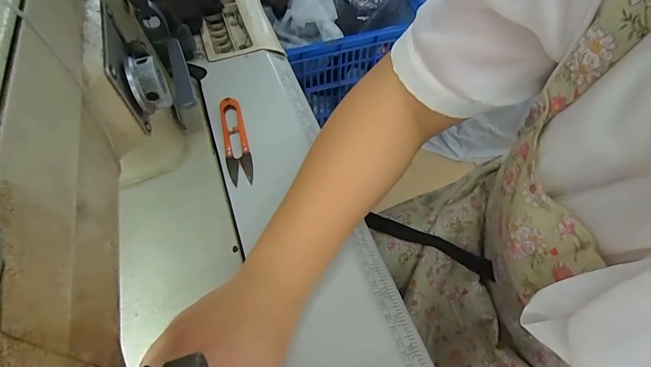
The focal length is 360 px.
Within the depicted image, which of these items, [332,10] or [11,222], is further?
[332,10]

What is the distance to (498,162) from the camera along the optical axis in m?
0.496

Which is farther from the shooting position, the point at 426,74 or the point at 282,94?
the point at 282,94

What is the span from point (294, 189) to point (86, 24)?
0.176m

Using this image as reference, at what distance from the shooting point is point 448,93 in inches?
10.81

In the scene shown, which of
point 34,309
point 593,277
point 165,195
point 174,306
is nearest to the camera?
point 34,309

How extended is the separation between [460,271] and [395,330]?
0.181m

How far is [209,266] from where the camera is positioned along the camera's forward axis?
1.055ft

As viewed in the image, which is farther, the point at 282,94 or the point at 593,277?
the point at 282,94

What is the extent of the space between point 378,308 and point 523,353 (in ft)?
0.690

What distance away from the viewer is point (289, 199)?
0.295 meters

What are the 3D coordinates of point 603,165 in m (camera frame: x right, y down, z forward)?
(0.165, -0.011, 0.214)

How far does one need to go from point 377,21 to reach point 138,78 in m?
0.630

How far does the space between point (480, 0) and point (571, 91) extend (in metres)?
0.082

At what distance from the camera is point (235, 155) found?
0.382 metres

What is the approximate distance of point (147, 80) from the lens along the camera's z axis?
235 millimetres

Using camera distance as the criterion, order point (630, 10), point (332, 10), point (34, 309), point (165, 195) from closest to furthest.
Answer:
1. point (34, 309)
2. point (630, 10)
3. point (165, 195)
4. point (332, 10)

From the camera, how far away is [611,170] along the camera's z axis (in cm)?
21.0

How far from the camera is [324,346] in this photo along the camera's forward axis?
0.941 ft

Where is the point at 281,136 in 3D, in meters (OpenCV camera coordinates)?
(-0.050, -0.052, 0.403)

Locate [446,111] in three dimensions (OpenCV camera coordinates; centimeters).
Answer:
(9.7, -5.8, 28.9)

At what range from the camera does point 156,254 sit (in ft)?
1.072

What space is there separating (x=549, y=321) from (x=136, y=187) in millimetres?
375
